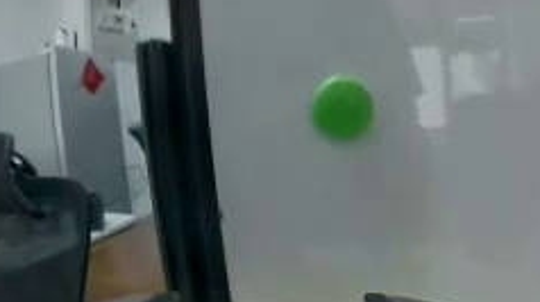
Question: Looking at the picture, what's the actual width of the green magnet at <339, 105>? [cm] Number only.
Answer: 3.5

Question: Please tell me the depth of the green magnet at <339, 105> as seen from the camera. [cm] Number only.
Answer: 19.5

